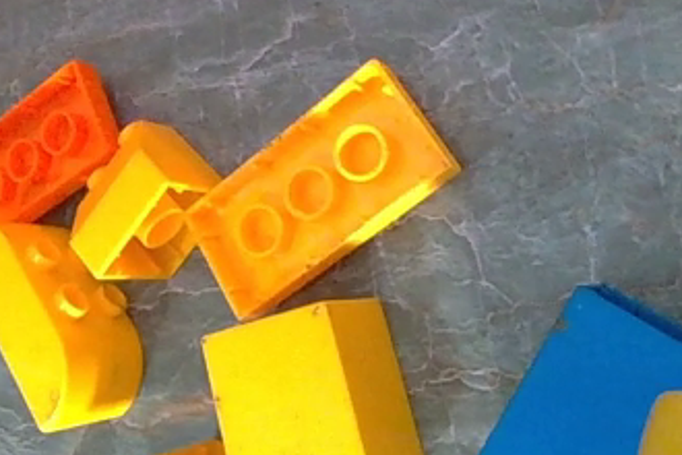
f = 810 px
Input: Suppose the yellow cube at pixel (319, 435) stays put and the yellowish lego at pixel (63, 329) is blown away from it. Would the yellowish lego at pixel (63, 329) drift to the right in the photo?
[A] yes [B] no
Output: [B] no
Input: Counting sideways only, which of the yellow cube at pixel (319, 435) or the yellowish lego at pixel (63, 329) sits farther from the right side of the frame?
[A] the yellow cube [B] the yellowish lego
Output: [B] the yellowish lego
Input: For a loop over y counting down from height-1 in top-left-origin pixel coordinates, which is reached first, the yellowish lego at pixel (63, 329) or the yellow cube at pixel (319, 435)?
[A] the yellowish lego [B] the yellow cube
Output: [B] the yellow cube
